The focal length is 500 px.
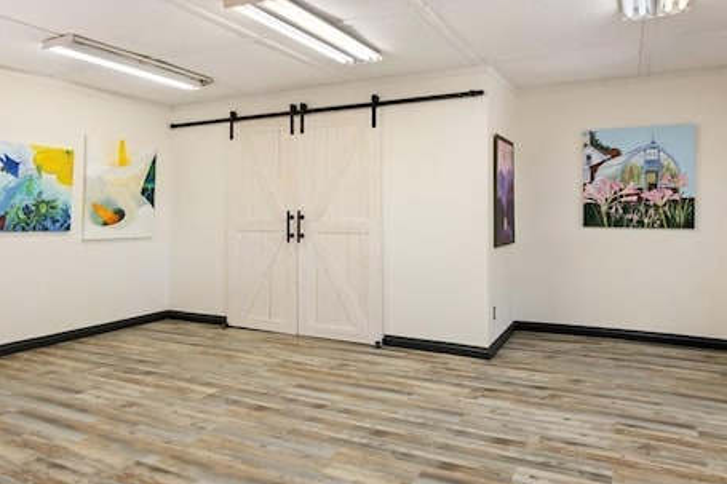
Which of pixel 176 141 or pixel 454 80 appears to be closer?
pixel 454 80

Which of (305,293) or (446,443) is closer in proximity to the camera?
(446,443)

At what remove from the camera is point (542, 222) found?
5.33 meters

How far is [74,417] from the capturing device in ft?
11.1

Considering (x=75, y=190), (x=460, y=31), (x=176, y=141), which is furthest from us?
(x=176, y=141)

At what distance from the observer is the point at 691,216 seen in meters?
4.65

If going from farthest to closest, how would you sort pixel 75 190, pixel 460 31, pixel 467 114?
pixel 75 190, pixel 467 114, pixel 460 31

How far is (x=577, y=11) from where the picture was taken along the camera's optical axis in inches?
125

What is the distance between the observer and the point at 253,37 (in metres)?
3.81

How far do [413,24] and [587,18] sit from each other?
1184mm

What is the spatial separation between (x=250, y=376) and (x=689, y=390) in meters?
3.34

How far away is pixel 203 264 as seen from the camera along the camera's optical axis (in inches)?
244

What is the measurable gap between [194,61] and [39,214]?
2200 millimetres

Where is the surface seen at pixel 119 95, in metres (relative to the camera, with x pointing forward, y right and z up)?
(5.71, -2.70, 1.64)

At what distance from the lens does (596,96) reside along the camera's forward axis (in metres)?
4.99

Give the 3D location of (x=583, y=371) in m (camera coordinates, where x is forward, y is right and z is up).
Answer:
(4.04, 1.81, -1.05)

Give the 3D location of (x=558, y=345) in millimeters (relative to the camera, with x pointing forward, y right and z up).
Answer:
(4815, 1902, -1007)

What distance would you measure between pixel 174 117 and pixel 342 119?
2.41m

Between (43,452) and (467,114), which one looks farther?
(467,114)

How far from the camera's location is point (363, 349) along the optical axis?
194 inches

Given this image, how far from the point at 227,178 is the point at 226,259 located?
95 cm

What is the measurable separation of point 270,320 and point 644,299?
393 centimetres

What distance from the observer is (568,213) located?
205 inches
